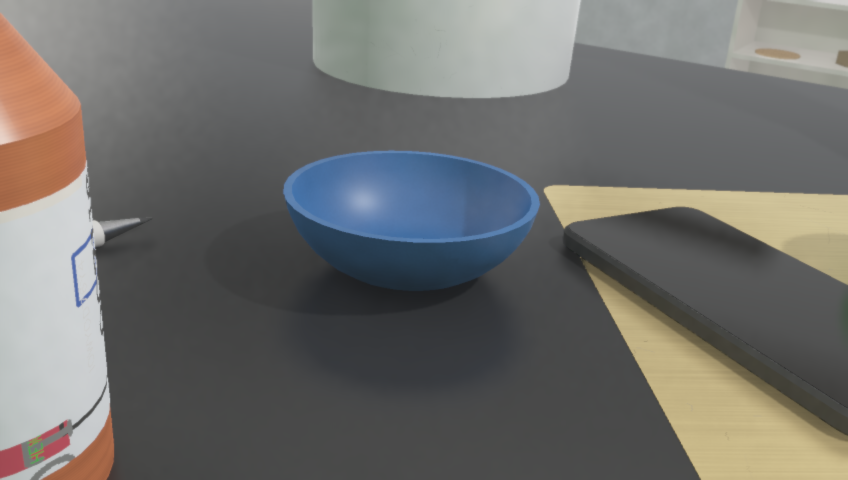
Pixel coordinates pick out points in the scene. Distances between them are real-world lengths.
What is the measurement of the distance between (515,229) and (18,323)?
0.169 metres

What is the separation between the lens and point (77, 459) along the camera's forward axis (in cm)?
20.3

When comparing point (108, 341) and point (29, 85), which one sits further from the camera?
point (108, 341)

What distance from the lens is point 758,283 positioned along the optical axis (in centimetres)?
32.7

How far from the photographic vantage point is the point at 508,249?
30.8cm

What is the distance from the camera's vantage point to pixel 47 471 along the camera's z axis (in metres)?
0.196

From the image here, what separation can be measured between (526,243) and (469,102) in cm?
22.6

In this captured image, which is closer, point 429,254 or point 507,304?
point 429,254

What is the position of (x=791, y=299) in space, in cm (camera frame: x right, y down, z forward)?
(13.2, 2.1, 31.6)

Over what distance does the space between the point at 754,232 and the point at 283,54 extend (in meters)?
0.402

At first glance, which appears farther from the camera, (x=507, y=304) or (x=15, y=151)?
(x=507, y=304)

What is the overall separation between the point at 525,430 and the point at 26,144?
0.491ft

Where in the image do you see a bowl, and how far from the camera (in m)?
[410,211], 0.368 m

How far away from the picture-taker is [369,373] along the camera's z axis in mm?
270

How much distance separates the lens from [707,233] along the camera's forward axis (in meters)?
0.369

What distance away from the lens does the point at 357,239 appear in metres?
0.290

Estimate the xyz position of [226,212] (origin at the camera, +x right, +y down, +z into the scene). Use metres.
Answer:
(-0.085, -0.012, 0.380)

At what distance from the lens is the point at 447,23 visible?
564 mm
